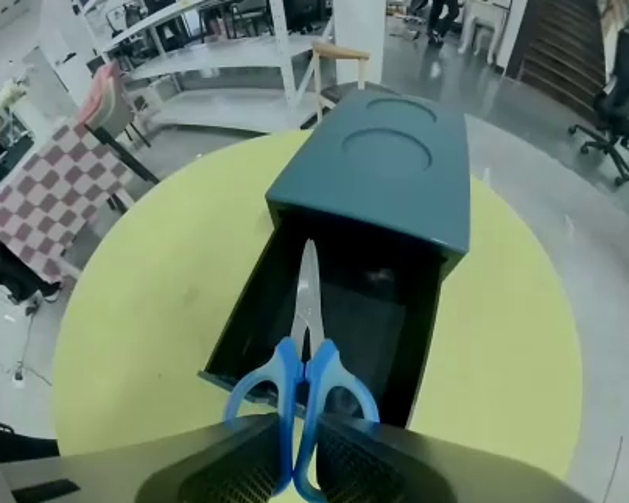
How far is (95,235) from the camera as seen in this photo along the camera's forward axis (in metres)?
1.321

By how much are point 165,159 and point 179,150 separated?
13.0cm

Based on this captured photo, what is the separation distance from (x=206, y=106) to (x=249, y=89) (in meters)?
0.369

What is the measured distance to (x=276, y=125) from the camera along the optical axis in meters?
1.384

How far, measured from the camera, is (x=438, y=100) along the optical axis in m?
1.249

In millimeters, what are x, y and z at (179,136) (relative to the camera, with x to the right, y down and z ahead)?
(-1114, -1014, 1775)

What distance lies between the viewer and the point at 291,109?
1.223m

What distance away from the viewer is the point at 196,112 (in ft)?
5.500

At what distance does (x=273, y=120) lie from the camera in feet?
4.619

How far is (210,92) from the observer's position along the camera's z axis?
72.45 inches

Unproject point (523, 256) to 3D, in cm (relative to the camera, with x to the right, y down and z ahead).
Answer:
(22.1, -0.4, 20.3)

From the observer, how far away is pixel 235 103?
1621mm

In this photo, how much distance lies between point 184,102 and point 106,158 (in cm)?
141.4

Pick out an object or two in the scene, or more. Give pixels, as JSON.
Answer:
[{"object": "box", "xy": [382, 182]}, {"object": "scissors", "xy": [304, 363]}]
